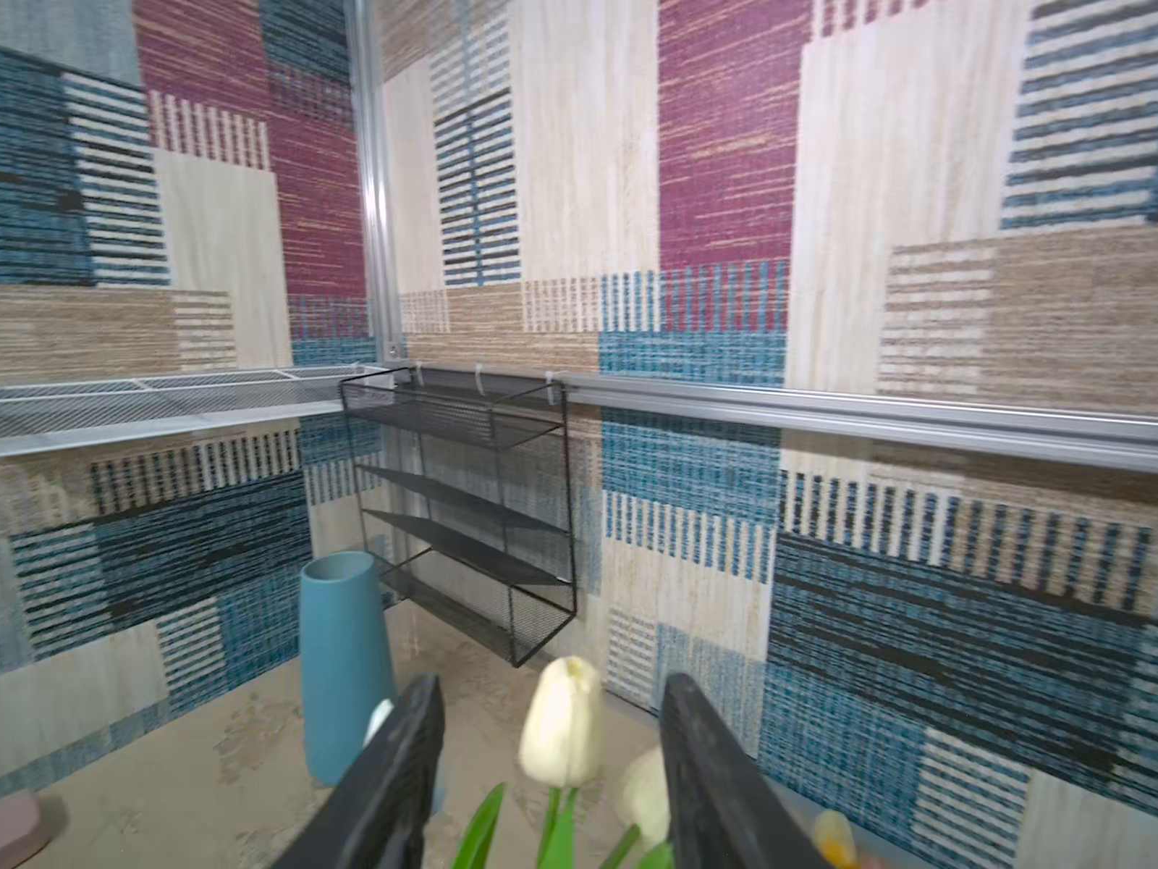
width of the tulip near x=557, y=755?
Looks like 2.9 cm.
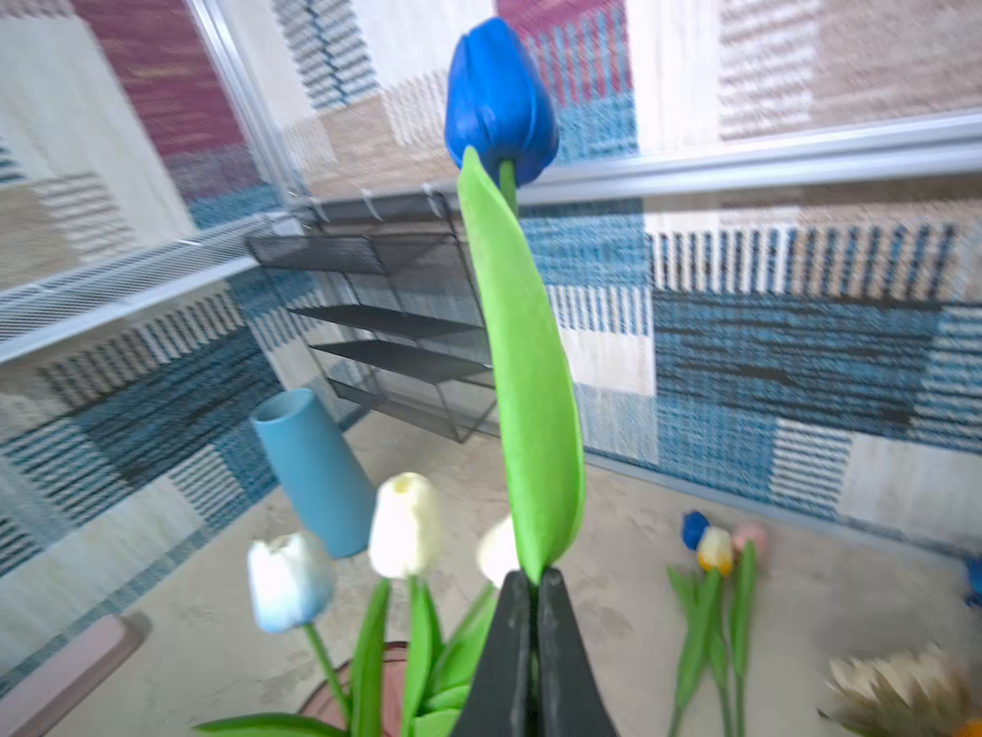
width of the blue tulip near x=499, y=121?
Looks like 3.1 cm.
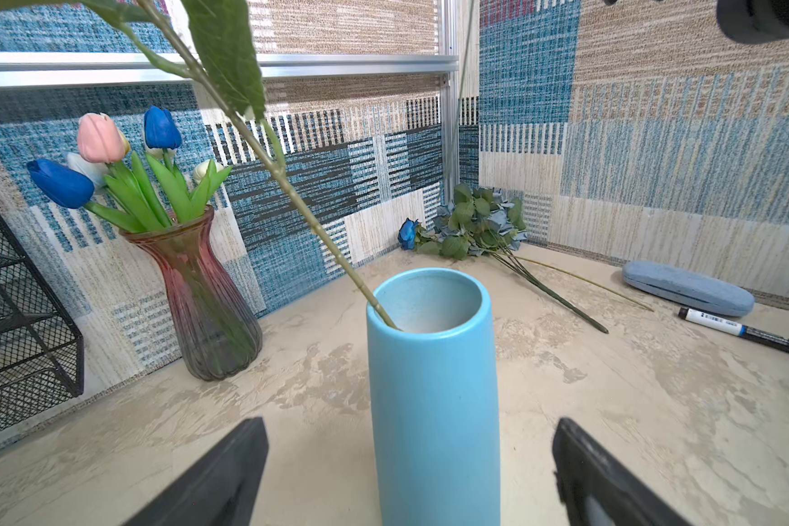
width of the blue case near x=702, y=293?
Looks like 5.2 cm.
